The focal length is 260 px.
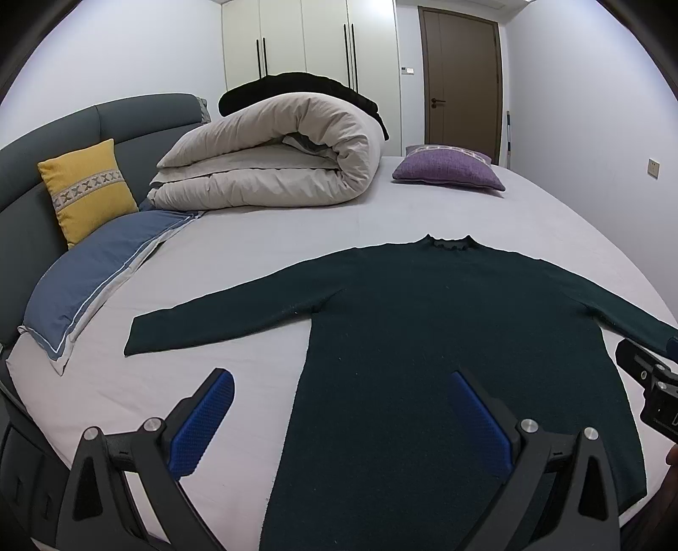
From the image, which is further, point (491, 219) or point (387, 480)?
point (491, 219)

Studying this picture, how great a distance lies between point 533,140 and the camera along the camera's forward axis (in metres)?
1.57

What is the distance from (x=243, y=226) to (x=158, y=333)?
418 millimetres

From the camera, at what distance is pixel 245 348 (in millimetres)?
342

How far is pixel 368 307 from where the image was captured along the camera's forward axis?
37.4 centimetres

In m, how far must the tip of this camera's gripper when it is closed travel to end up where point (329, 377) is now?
0.17

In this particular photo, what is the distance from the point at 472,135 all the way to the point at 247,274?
2.78 m

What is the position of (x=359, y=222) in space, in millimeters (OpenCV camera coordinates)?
(49, -176, 633)

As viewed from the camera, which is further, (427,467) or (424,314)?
(424,314)

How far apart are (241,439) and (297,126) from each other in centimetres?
78.0

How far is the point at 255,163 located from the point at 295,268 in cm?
51.2

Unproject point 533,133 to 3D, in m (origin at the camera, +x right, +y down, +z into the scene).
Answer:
(1.774, -1.467, 1.536)

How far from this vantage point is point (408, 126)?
2074mm

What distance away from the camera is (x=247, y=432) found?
24.3cm

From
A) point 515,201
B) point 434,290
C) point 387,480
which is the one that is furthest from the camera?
point 515,201

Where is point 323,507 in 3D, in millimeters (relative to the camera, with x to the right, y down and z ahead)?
(-15, 188, 170)

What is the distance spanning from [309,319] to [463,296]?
0.787 feet

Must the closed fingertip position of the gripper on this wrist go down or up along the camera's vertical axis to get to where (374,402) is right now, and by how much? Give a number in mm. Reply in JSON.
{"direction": "down", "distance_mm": 81}

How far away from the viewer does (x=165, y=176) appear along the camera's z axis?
803 millimetres

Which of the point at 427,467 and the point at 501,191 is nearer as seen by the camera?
the point at 427,467

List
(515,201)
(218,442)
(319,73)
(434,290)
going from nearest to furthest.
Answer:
(218,442), (434,290), (515,201), (319,73)

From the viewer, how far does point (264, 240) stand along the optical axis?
23.78 inches

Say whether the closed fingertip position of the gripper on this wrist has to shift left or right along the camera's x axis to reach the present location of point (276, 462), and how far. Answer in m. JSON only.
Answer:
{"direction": "left", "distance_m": 0.064}

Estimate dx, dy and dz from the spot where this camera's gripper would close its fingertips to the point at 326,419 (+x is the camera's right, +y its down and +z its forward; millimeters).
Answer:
(-14, 96, 116)

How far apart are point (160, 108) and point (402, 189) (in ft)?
4.92

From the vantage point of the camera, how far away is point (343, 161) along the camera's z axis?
66.3 cm

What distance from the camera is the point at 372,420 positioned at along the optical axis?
23.9 cm
